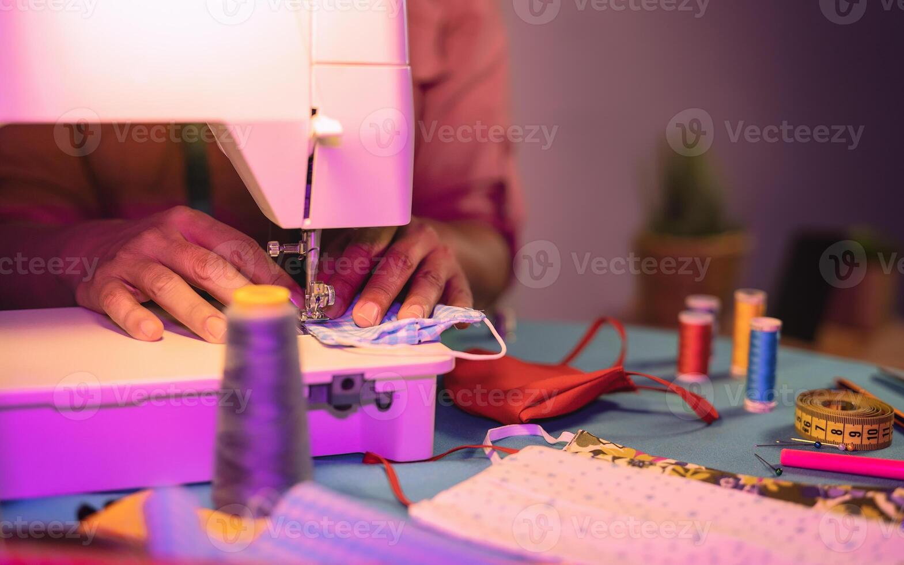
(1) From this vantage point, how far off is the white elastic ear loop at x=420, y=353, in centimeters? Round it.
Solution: 77 centimeters
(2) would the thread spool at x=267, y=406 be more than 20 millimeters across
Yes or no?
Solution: Yes
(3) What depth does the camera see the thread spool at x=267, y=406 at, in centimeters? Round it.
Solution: 68 centimeters
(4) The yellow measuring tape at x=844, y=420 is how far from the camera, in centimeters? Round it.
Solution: 82 centimeters
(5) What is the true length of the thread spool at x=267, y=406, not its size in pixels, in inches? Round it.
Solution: 5 inches
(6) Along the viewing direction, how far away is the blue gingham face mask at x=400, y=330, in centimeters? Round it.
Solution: 79 centimeters
